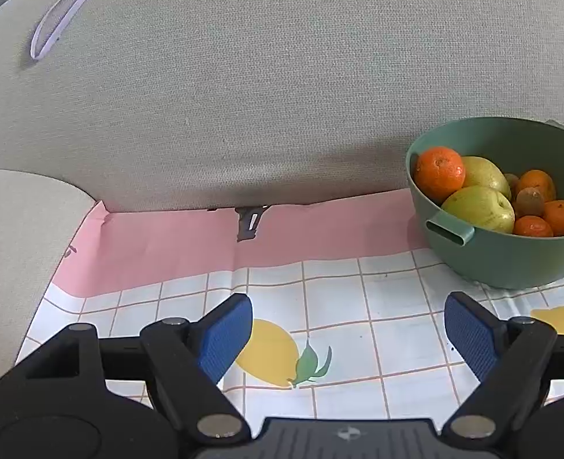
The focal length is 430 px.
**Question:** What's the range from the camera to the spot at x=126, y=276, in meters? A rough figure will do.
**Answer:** 0.42 meters

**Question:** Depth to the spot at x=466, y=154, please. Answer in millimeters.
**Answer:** 400 millimeters

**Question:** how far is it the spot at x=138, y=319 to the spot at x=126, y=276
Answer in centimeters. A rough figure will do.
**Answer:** 7 centimeters

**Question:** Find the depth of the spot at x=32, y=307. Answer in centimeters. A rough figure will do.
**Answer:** 37 centimeters

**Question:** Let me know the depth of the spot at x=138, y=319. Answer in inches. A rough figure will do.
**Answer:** 15 inches

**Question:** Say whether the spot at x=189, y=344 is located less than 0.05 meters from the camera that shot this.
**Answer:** no

